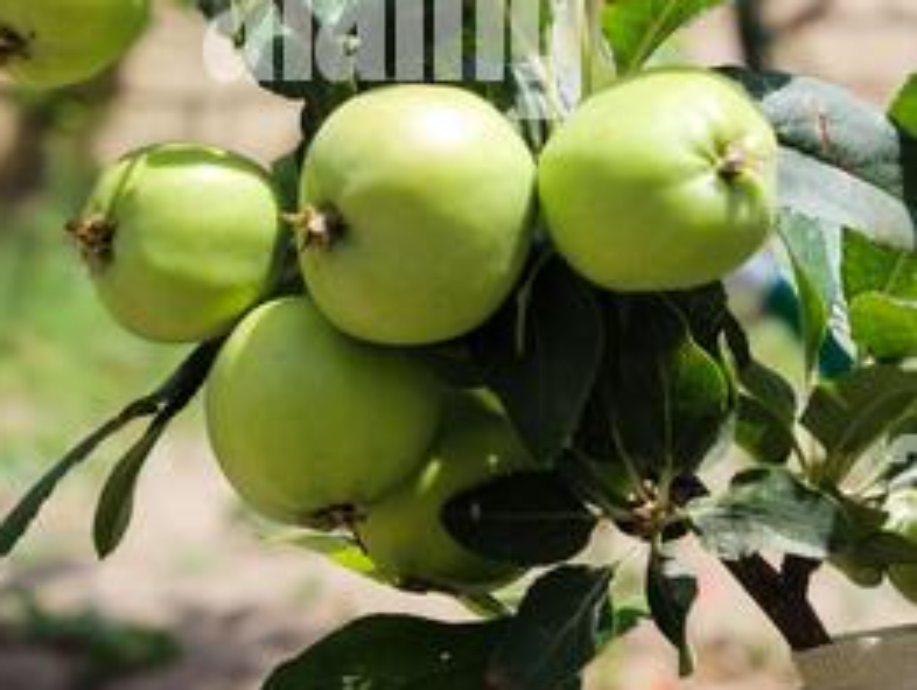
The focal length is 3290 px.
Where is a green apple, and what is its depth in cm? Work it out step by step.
Position in the image: (414, 215)
Edge pixels: (383, 341), (446, 89)
Span in the image = sqrt((446 - 383)^2 + (341 - 89)^2) = 260 px
Actual span ≈ 4.9 cm
Distance from the camera = focal length * actual span / span in the image = 3290 * 4.9 / 260 = 62.0 cm
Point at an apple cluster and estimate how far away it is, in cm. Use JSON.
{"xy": [351, 225], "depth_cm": 62.3}
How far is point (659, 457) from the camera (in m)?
0.666
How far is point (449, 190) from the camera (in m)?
0.617
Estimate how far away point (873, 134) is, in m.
0.658
